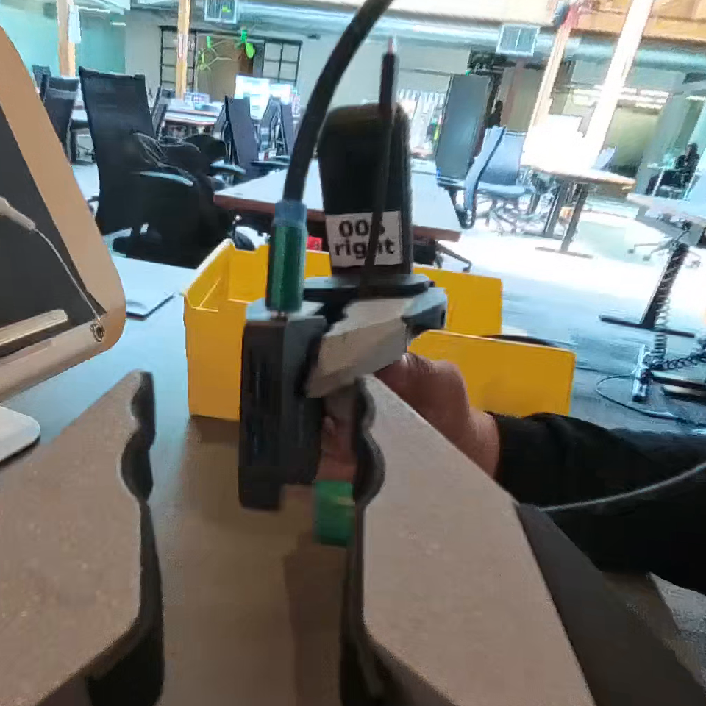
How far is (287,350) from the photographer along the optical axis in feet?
0.585

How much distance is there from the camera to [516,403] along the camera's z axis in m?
0.463

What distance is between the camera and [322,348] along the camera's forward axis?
0.208m

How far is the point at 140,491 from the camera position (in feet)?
0.340

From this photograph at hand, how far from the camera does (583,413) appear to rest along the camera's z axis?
272.1 cm

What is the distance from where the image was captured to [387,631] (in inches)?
2.76

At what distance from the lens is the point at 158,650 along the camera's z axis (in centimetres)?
7.1
